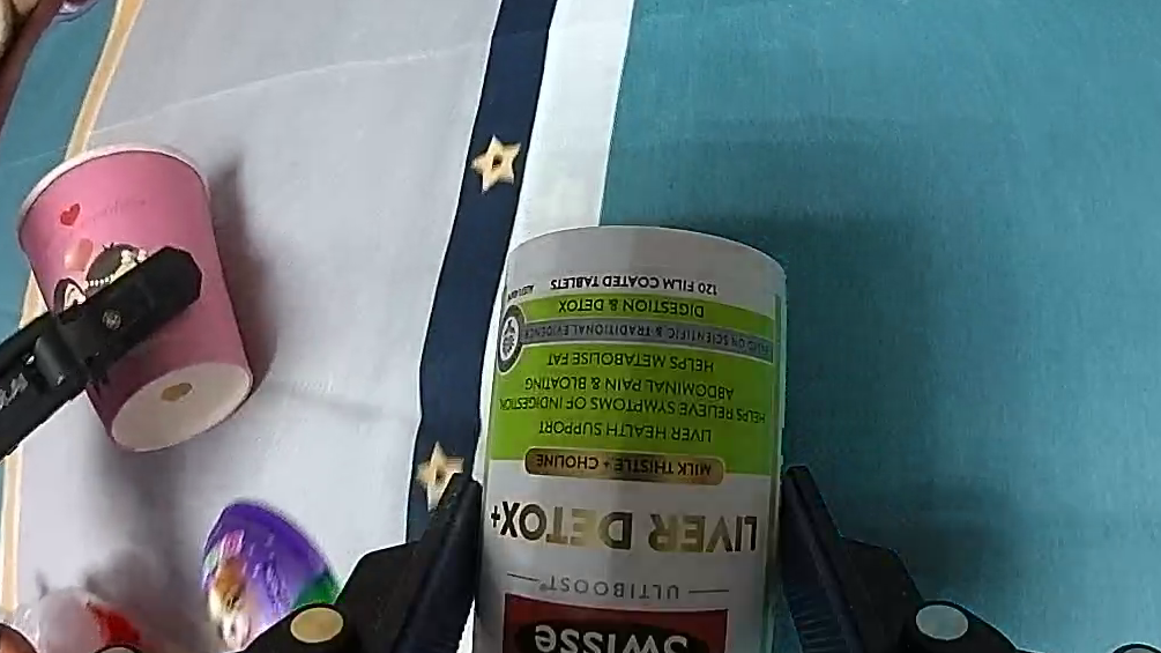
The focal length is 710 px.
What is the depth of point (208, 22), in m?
0.293
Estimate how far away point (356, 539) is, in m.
0.189
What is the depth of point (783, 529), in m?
0.104
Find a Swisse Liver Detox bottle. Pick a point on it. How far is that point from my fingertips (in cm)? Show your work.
Where the fingertips would meet: at (636, 509), depth ≈ 12.9 cm
Swisse Liver Detox bottle: at (631, 505), depth ≈ 9.2 cm
Forward = object depth − fingertip depth = 9.2 − 12.9 = -3.7 cm
Right of the fingertips ≈ -0.1 cm
Down from the fingertips ≈ -1.1 cm
Total distance = √(forward² + right² + down²) = √((-3.7)² + (-0.1)² + (-1.1)²) = 3.9 cm
